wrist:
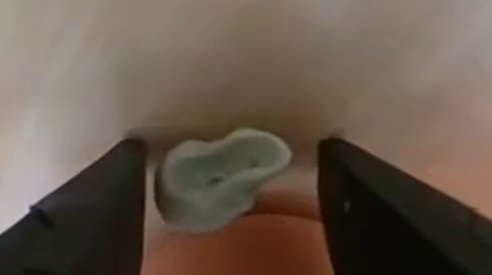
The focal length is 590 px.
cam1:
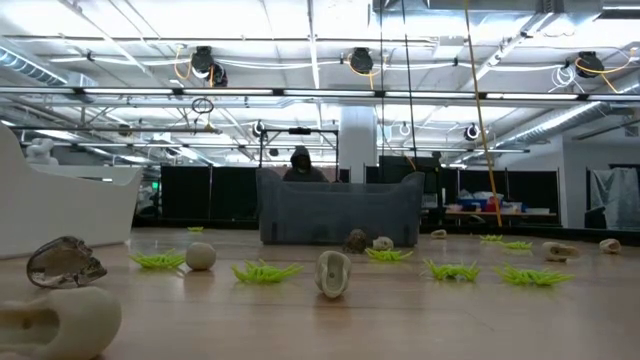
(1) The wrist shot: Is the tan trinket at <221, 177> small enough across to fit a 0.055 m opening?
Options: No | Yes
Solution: Yes
